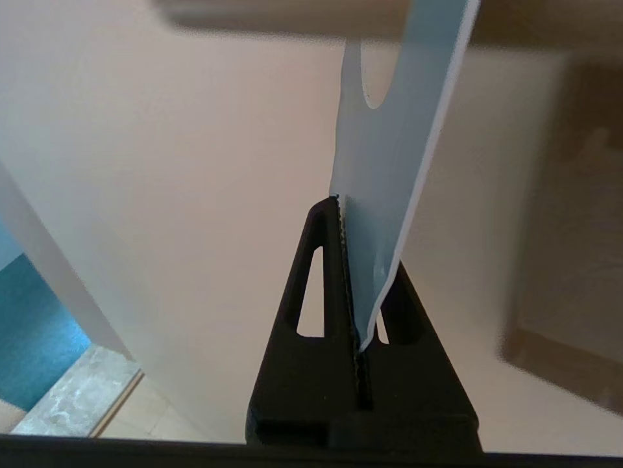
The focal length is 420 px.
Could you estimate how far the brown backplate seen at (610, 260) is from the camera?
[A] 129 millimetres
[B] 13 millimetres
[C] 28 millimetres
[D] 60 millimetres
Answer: A
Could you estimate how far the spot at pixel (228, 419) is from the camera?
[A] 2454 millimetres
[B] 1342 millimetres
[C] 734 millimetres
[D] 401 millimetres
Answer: C
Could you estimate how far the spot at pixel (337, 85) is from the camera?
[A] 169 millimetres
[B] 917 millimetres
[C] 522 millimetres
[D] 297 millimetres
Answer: A
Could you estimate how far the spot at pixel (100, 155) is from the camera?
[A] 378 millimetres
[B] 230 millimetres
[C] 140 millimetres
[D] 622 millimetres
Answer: A
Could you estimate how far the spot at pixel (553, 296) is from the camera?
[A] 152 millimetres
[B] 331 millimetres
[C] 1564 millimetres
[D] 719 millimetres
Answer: A
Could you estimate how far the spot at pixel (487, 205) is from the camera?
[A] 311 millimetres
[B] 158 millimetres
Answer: B
